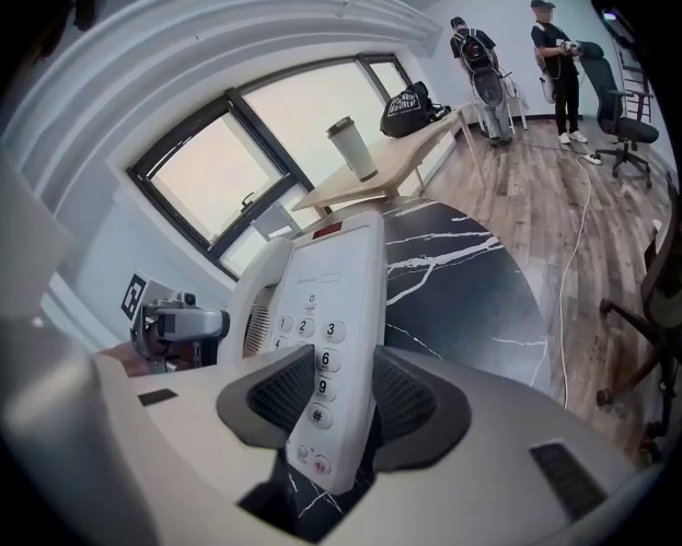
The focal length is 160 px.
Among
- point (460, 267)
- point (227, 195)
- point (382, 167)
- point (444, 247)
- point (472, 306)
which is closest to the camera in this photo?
point (472, 306)

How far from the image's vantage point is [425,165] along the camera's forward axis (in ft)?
5.612

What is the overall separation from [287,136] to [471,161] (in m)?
2.134

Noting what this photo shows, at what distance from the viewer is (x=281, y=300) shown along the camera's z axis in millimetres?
156

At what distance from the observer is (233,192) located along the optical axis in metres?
1.059

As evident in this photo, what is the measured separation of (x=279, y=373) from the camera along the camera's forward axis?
0.225 ft

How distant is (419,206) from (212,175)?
55.46 inches

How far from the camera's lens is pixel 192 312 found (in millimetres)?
120

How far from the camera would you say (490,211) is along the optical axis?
969 mm

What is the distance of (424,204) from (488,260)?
6.79 inches

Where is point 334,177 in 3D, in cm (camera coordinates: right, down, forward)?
(-3.9, -53.7, 85.6)

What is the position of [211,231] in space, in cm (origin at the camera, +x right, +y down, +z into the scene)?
(-96.6, -30.5, 104.1)

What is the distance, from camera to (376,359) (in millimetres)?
94

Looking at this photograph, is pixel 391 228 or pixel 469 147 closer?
pixel 391 228

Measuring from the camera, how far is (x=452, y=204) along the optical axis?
128.4 cm

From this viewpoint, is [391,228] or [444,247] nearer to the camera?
[444,247]

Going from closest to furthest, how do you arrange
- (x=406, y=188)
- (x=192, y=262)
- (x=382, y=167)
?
1. (x=382, y=167)
2. (x=192, y=262)
3. (x=406, y=188)

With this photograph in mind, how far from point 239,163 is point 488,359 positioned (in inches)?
62.01

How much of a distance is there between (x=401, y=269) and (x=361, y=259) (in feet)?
0.364

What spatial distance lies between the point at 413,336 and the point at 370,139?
213.4 centimetres

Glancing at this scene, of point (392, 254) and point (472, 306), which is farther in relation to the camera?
point (392, 254)

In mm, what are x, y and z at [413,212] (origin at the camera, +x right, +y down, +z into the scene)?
(130, -108, 273)

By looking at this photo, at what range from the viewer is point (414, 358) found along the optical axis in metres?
0.076
